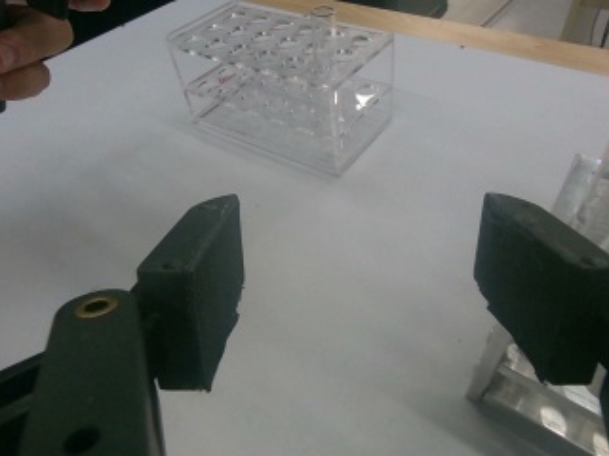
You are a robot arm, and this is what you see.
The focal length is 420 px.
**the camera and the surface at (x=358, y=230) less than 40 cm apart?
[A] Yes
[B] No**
[A] Yes

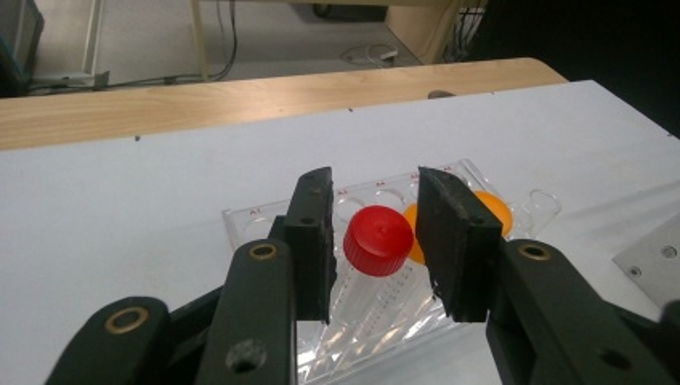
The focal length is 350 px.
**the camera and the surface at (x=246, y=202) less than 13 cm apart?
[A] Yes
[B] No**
[B] No

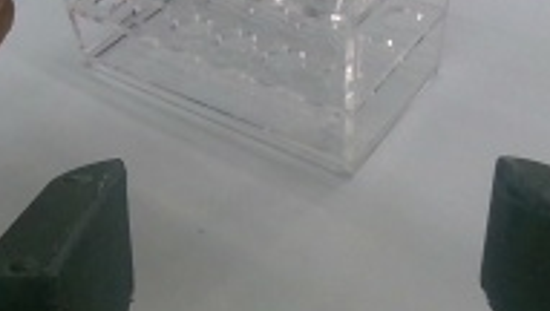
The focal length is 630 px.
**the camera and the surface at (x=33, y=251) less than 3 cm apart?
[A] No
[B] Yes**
[A] No

